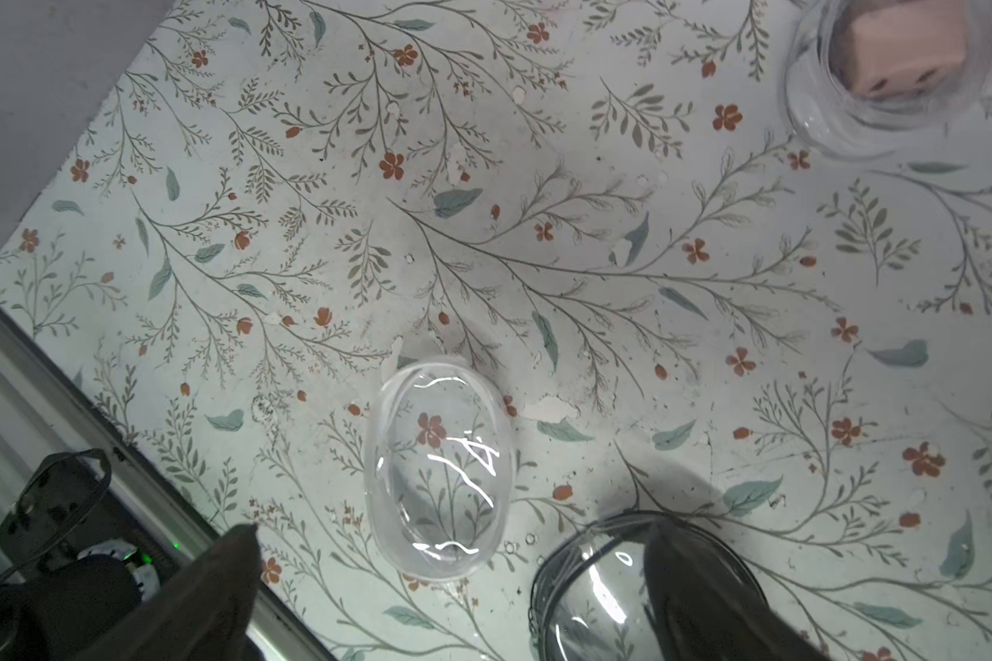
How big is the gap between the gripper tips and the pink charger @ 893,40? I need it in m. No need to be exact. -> 0.30 meters.
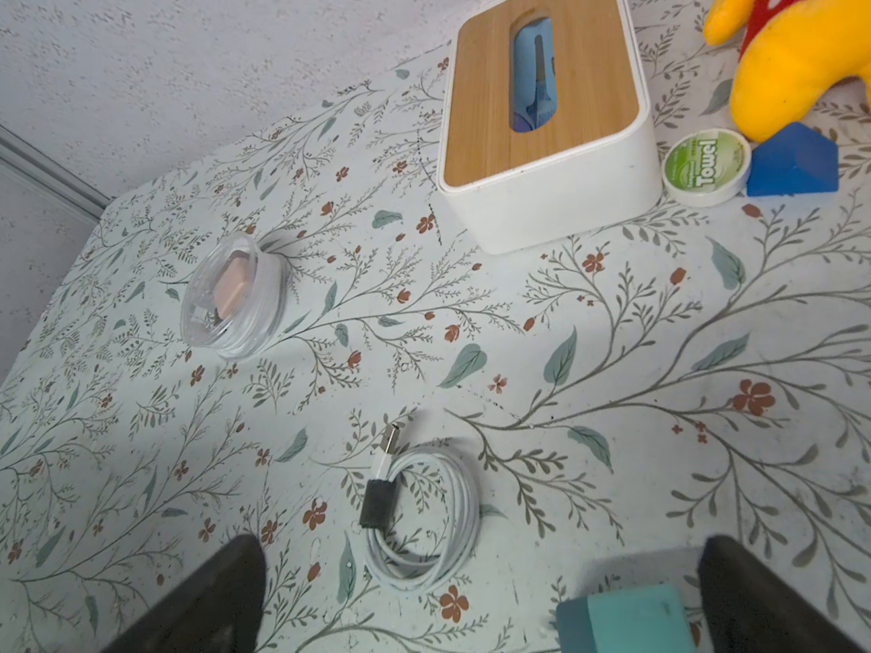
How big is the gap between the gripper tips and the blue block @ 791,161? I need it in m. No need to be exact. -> 0.24 meters.
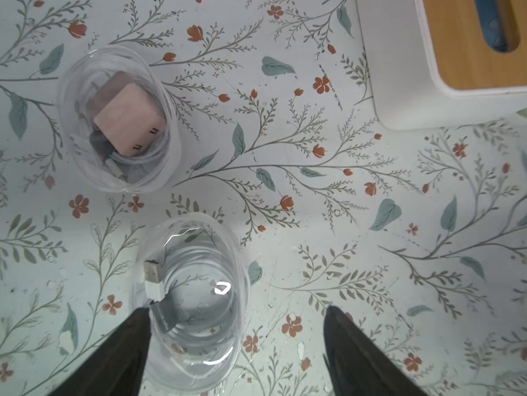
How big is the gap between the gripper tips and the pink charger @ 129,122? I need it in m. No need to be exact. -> 0.14 meters.
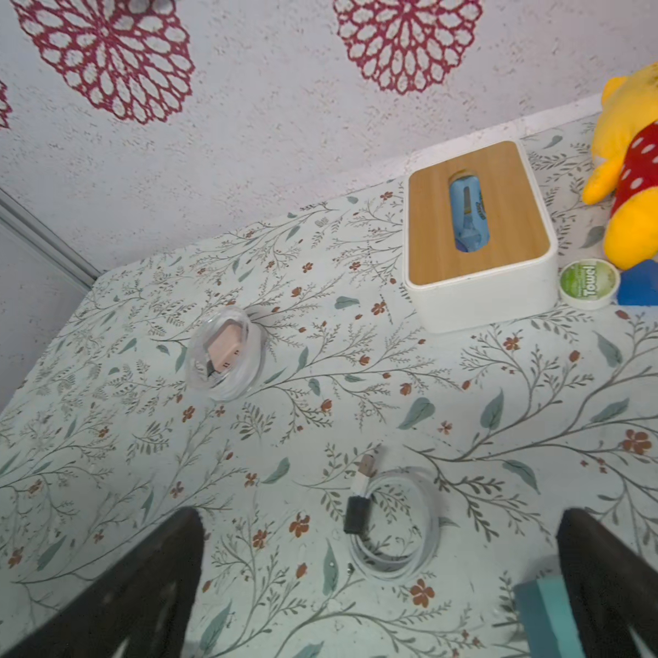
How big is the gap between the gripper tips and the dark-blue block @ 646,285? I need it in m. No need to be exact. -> 0.29 meters.
